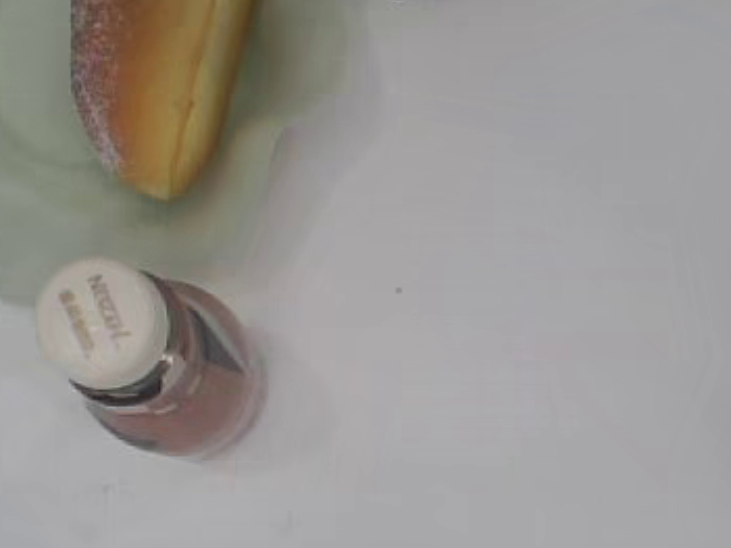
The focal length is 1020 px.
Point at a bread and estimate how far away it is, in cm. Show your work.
Location: (159, 28)
Edge pixels: (71, 80), (234, 80)
Apparent size = 234 − 71 = 163 px
Physical size ≈ 5.9 cm
Depth = focal length × physical size / apparent size = 1020 × 5.9 / 163 = 36.9 cm
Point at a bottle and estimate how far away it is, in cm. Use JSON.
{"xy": [159, 361], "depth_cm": 25.8}
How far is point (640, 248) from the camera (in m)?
0.400
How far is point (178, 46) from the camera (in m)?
0.361
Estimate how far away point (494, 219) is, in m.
0.406
